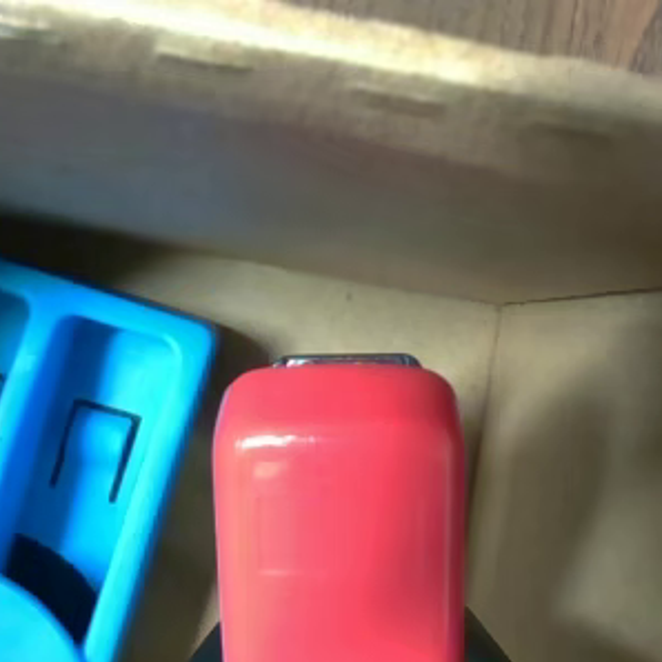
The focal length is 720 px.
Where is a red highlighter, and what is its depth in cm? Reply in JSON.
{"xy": [340, 458], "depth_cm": 5.8}
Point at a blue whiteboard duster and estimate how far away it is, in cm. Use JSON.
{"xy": [14, 398], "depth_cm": 11.3}
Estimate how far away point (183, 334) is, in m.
0.119
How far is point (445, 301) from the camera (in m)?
0.140
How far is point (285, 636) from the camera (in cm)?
6.0
